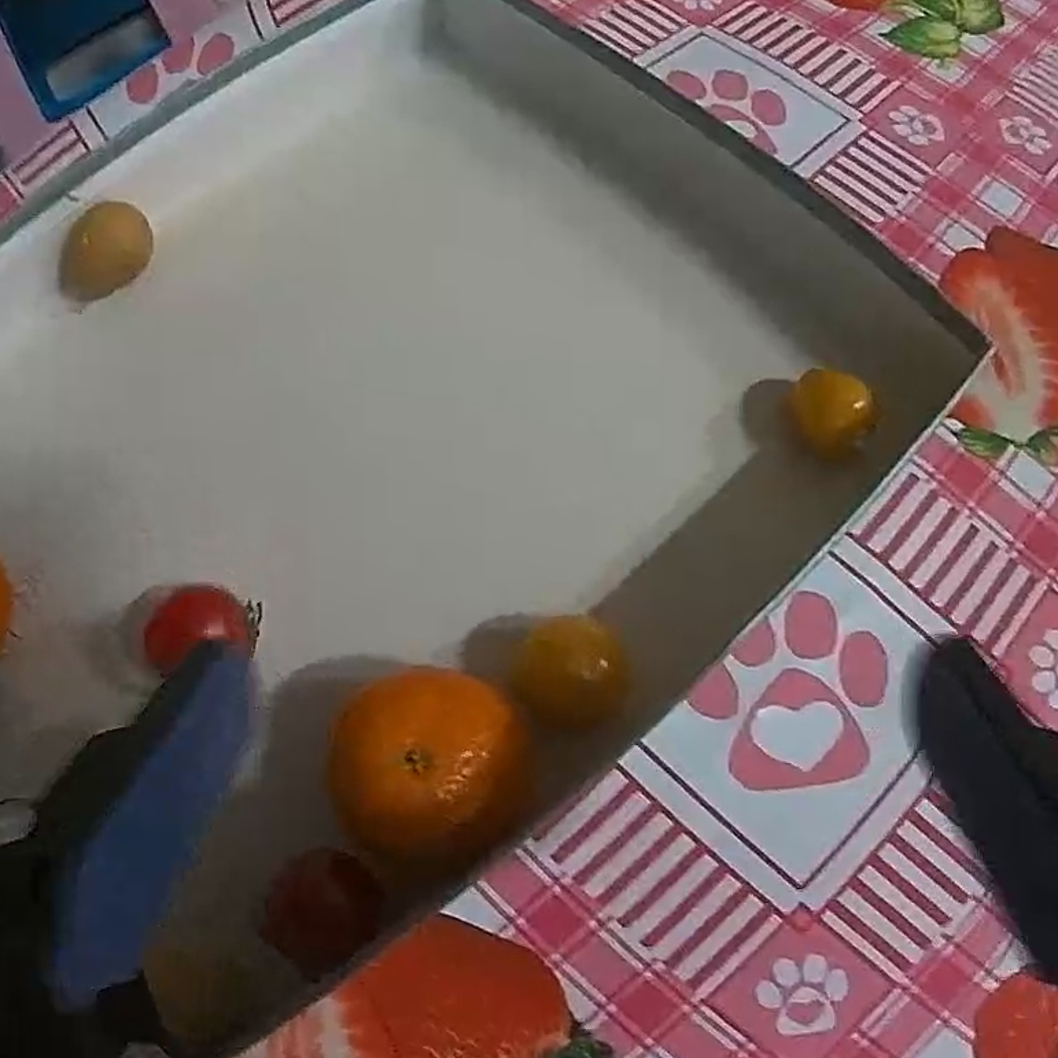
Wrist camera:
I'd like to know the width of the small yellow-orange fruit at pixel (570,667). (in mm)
approximately 24mm

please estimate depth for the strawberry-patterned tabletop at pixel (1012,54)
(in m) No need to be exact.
approximately 0.27m

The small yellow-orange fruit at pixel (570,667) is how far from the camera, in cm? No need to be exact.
approximately 16cm

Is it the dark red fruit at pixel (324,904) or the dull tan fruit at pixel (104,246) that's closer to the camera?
the dark red fruit

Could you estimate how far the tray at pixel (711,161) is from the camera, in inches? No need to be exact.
approximately 8in

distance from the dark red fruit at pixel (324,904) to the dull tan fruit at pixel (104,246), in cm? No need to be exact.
approximately 18cm

